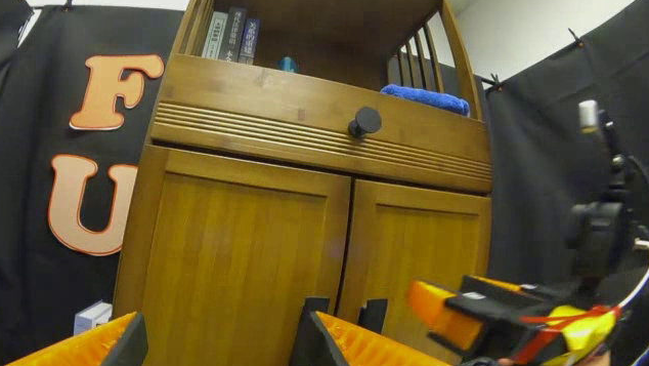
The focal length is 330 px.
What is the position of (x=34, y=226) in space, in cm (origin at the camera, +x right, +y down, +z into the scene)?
(-78.1, 16.4, 63.7)

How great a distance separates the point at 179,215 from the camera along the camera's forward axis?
1.113 ft

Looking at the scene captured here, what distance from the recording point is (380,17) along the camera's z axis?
801 mm

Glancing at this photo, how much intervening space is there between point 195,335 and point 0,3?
1227mm

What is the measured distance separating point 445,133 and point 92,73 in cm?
96.0

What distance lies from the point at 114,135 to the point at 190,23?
51.8 centimetres

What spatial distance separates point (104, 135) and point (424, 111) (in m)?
0.812

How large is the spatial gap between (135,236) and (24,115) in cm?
77.4

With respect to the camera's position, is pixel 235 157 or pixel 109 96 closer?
pixel 235 157

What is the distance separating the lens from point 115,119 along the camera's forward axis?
0.771 metres

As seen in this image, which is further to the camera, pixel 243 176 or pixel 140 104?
pixel 140 104

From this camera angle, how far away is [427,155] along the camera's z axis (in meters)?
0.476

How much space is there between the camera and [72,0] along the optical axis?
800 mm

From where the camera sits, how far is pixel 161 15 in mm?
897

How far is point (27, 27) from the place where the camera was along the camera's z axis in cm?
68.1

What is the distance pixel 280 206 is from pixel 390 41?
2.524ft

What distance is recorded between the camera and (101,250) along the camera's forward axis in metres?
0.719

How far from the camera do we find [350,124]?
433 millimetres

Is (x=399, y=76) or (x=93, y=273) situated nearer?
(x=93, y=273)

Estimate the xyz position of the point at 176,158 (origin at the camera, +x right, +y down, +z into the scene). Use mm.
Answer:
(-168, -31, 345)

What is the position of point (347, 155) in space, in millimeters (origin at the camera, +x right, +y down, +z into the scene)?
(31, -40, 425)
